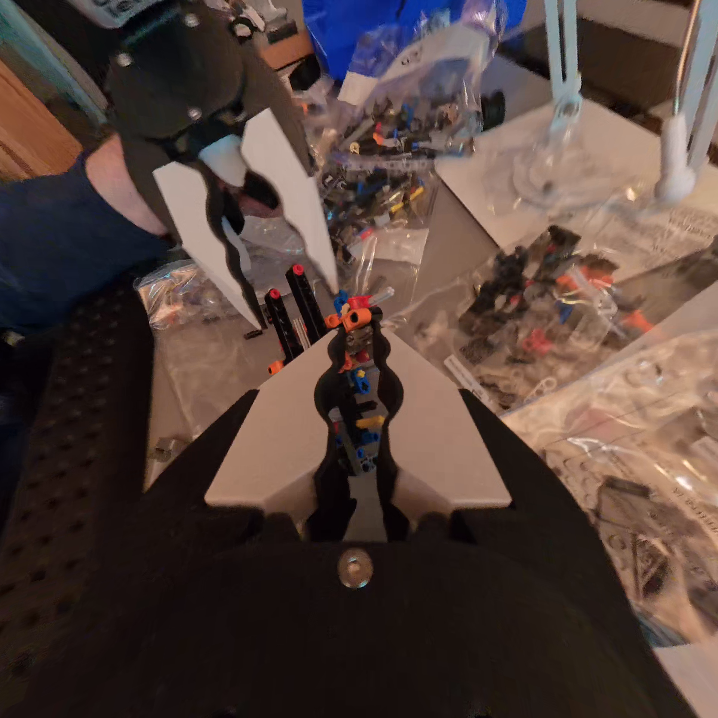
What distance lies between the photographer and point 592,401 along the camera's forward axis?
0.169 meters

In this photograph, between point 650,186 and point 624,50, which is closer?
point 650,186

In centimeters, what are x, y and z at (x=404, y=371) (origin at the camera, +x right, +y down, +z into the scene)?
(1.5, 0.4, 10.3)

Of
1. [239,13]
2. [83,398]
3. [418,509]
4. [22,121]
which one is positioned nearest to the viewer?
[418,509]

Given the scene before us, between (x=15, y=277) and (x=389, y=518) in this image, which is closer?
(x=389, y=518)

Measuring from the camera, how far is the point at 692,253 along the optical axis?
0.187 meters

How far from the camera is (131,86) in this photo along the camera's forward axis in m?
0.157

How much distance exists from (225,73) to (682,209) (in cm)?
28.0

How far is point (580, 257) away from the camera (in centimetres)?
21.2

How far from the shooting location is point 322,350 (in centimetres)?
11.3

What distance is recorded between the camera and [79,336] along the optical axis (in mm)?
295

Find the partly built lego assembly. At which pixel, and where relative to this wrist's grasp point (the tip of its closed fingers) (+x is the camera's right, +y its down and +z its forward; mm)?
[357,408], offset (-1, 40, 5)

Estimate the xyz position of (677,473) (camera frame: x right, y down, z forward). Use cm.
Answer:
(14.9, 5.4, 14.1)

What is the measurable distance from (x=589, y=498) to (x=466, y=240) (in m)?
0.208

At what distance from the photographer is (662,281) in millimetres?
191

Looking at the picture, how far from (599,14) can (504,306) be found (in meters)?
0.495

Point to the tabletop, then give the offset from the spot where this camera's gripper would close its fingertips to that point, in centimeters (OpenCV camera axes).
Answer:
(438, 258), offset (6.9, -7.2, 10.8)

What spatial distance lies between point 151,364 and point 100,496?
0.386ft

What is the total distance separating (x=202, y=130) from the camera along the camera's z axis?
0.165 metres
